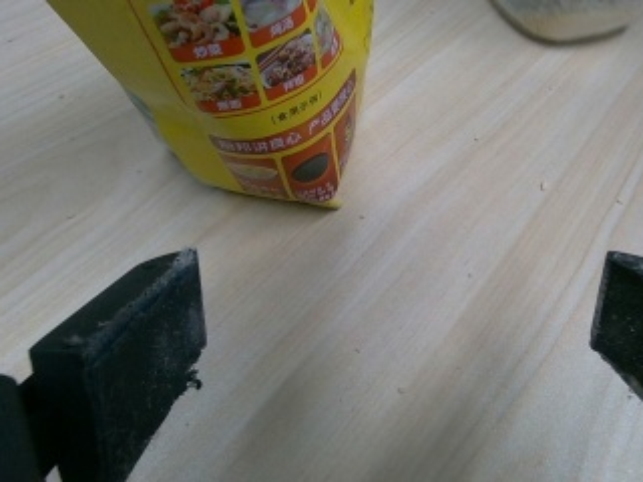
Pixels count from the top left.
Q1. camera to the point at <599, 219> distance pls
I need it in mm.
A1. 154 mm

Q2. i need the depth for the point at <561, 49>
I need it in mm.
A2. 211 mm

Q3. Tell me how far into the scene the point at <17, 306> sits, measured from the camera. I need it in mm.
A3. 142 mm

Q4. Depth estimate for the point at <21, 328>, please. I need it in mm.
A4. 138 mm

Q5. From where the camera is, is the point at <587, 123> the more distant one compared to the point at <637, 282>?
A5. yes

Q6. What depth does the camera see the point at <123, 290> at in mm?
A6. 75 mm

